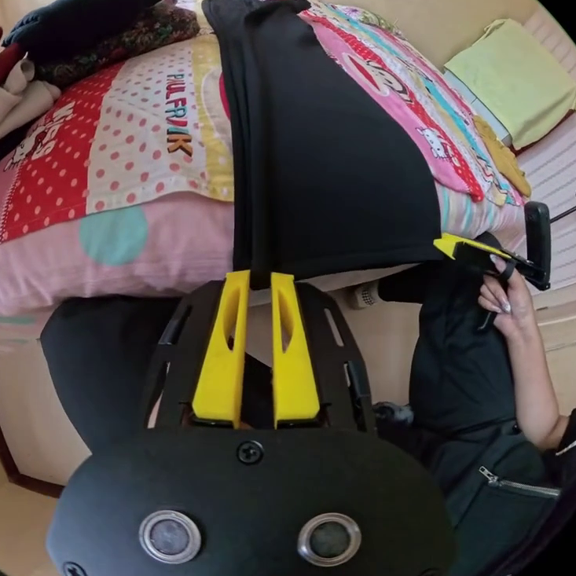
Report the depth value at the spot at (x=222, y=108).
193 mm.
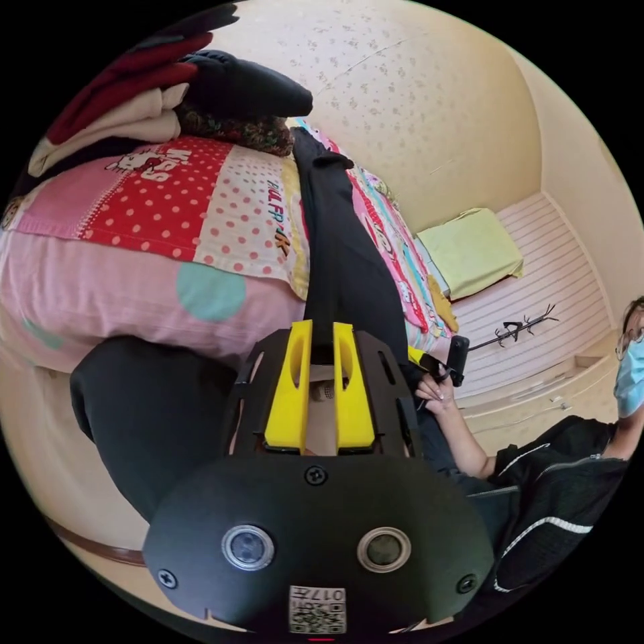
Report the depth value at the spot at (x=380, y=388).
80 mm.
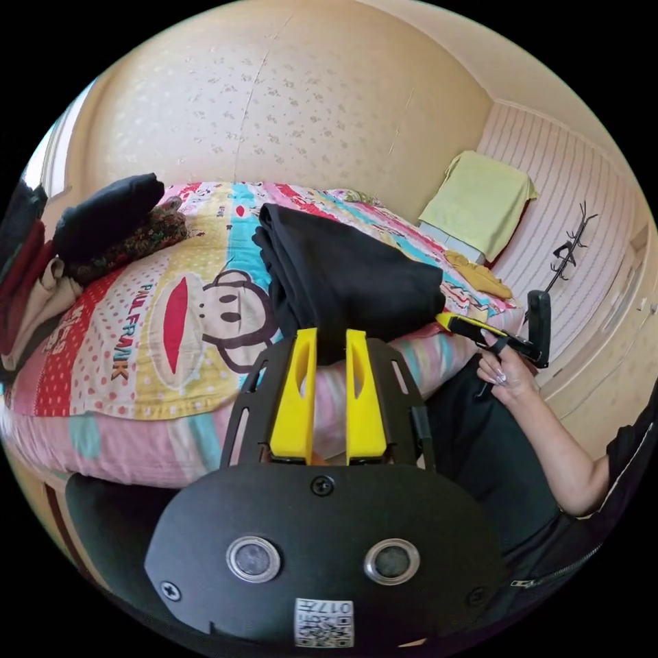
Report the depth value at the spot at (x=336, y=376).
222 mm.
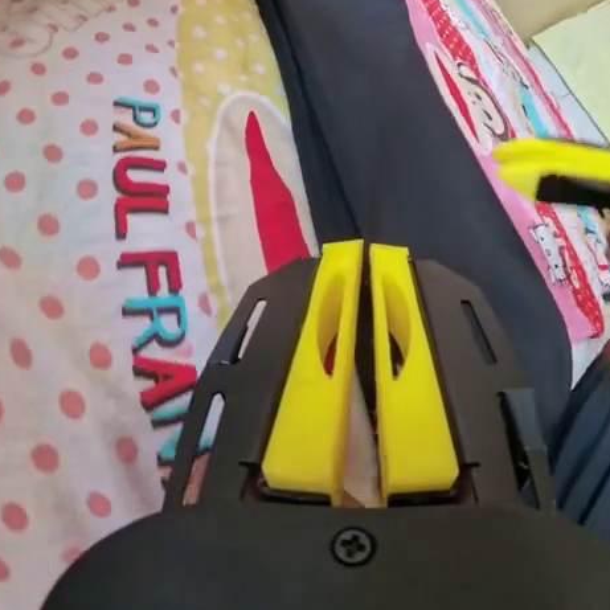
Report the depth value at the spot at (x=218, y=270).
157 mm.
